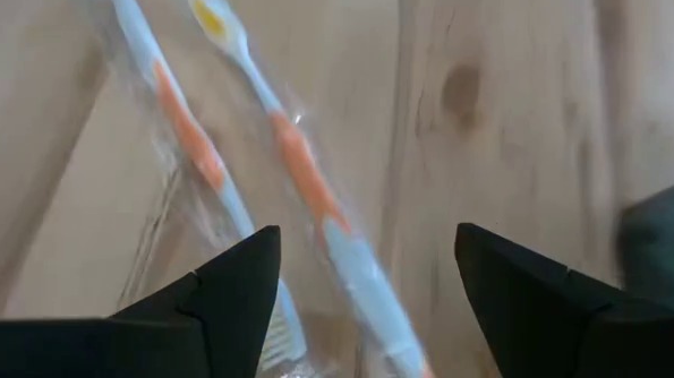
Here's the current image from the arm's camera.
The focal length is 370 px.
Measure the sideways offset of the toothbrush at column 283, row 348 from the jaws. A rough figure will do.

Left 3cm.

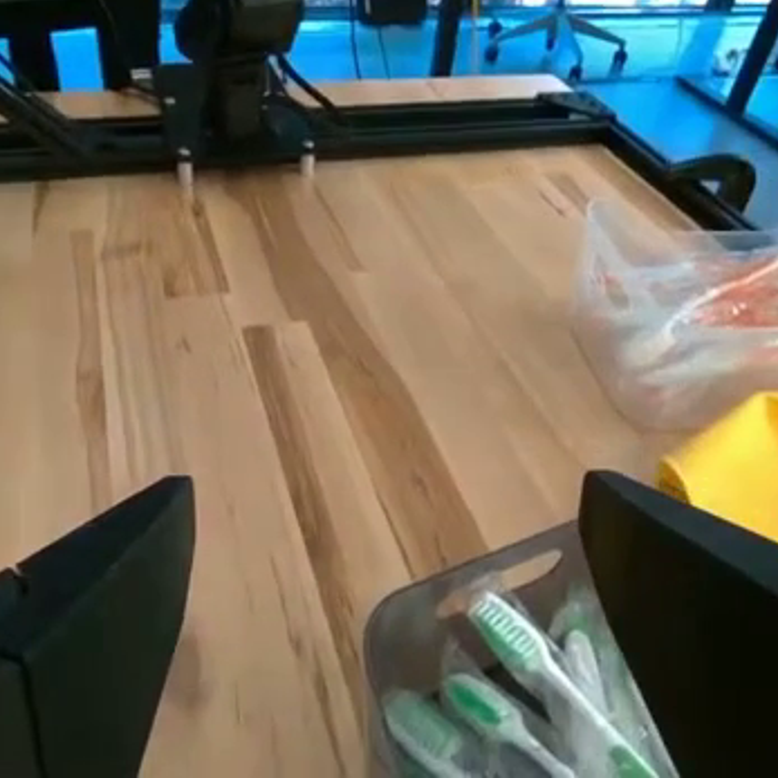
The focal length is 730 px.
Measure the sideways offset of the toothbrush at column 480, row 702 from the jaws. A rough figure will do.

Right 4cm.

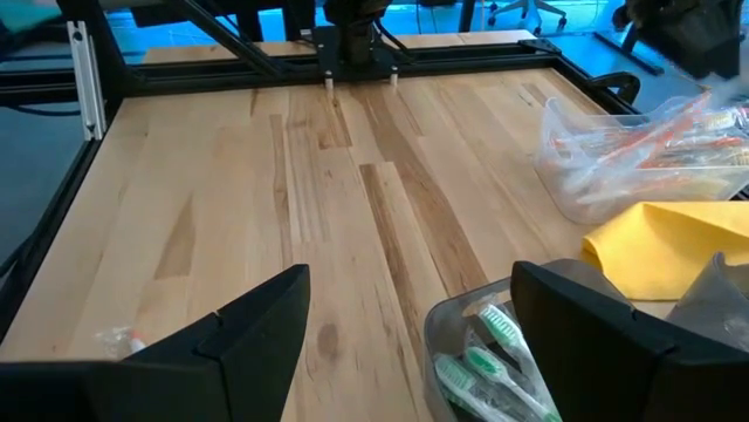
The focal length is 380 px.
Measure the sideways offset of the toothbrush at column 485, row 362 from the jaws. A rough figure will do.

Right 6cm.

